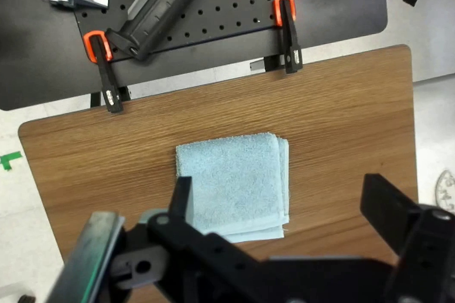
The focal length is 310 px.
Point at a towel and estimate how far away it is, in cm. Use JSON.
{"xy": [236, 186], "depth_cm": 51.6}
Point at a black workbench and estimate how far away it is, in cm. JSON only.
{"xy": [210, 53], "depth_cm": 46.6}
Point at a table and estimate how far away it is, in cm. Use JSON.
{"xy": [339, 125], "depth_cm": 52.6}
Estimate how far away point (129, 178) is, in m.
0.492
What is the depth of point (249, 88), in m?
0.491
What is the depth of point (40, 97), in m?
0.448
